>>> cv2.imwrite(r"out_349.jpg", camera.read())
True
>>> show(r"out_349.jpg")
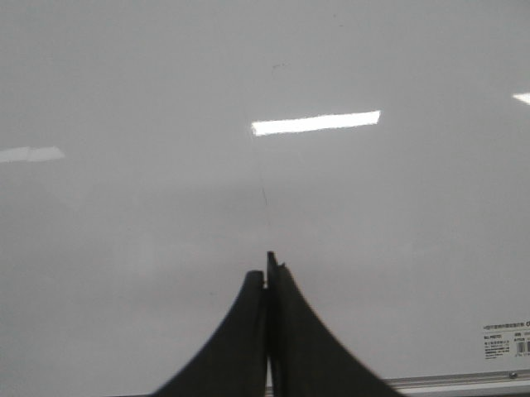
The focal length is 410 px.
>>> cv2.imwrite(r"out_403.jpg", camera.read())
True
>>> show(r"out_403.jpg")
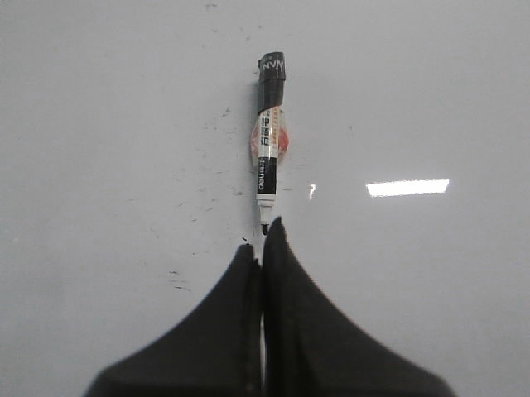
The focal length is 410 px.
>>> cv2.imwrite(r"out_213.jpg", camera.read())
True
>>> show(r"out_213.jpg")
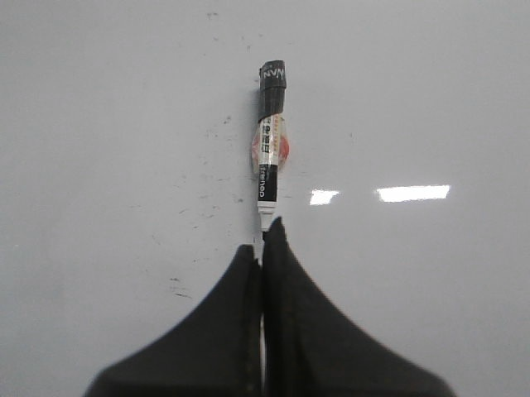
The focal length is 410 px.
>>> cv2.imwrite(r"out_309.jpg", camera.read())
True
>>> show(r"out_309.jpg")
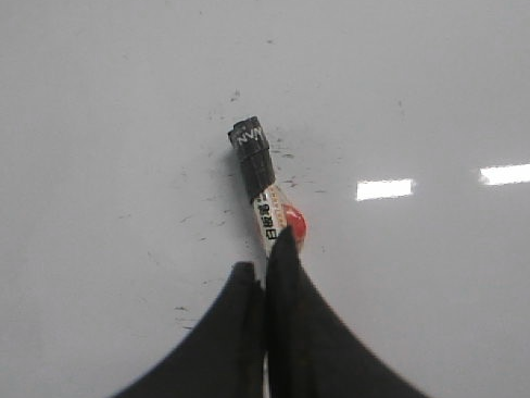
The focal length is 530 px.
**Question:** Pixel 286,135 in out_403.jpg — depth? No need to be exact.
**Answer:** roughly 32 centimetres

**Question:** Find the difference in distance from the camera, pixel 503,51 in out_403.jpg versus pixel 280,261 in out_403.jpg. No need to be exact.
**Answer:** roughly 22 centimetres

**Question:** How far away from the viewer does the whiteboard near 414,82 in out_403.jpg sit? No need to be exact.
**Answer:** roughly 33 centimetres

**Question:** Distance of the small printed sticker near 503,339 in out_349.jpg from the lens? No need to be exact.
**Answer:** roughly 31 centimetres

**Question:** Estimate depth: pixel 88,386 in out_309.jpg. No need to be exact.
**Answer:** roughly 34 centimetres

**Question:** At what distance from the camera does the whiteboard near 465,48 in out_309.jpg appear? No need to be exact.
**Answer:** roughly 32 centimetres

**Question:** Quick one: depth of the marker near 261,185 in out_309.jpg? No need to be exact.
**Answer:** roughly 30 centimetres

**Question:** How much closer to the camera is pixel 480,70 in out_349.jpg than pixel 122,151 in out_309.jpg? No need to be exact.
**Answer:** 5 centimetres

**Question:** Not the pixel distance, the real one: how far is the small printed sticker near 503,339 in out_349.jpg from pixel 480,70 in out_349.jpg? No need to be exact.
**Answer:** roughly 20 centimetres

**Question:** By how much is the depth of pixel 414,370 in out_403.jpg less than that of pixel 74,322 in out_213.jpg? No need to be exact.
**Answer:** 27 centimetres

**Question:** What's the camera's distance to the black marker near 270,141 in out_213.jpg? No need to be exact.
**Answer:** roughly 31 centimetres

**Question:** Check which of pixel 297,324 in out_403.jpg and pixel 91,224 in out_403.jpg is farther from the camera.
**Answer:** pixel 91,224 in out_403.jpg

